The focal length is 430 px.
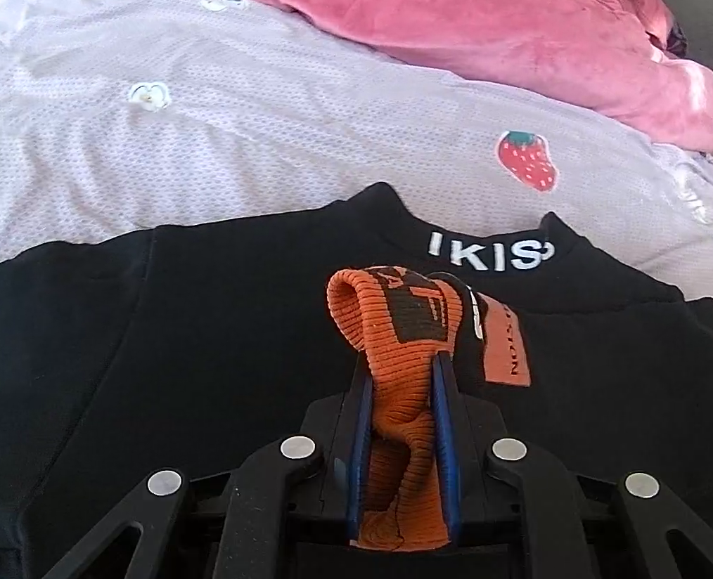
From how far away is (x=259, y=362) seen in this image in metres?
0.175

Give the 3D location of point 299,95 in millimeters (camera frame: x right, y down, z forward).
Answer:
(-47, -151, 315)

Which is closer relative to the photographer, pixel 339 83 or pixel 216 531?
pixel 216 531

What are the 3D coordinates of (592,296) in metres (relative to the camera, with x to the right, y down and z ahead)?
(0.151, 0.006, 0.250)

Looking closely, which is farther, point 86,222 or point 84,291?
point 86,222

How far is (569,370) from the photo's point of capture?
0.214 meters

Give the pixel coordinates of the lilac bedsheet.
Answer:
(191, 110)

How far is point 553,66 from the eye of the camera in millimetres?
389

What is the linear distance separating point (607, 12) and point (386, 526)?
0.965 meters

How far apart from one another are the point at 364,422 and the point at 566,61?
18.18 inches

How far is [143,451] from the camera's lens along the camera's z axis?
0.458 feet

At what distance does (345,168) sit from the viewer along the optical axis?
0.917ft

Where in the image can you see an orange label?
(508, 346)

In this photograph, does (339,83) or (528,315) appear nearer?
(528,315)

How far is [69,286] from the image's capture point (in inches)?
6.59

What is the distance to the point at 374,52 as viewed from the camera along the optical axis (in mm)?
395

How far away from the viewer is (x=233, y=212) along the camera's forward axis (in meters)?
0.233

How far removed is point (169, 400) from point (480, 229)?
21.9 centimetres

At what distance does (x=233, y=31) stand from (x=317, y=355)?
13.27 inches
